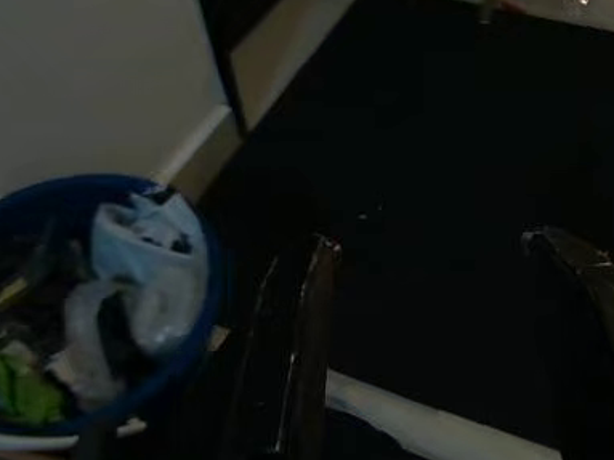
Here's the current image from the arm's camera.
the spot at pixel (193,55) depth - 102.3 cm
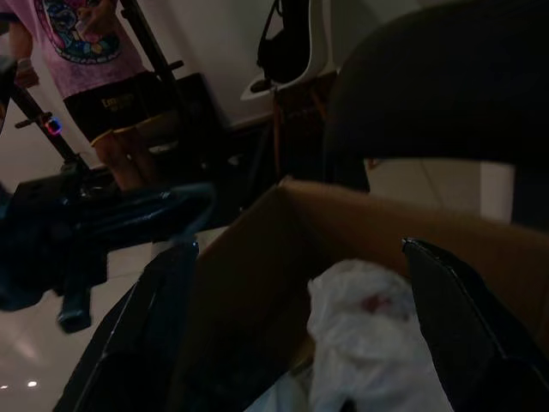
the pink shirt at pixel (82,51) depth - 125.1 cm
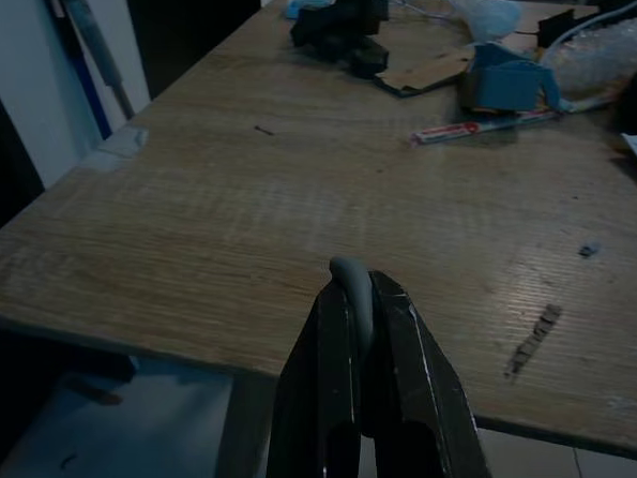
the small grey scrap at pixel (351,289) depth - 9.1 cm
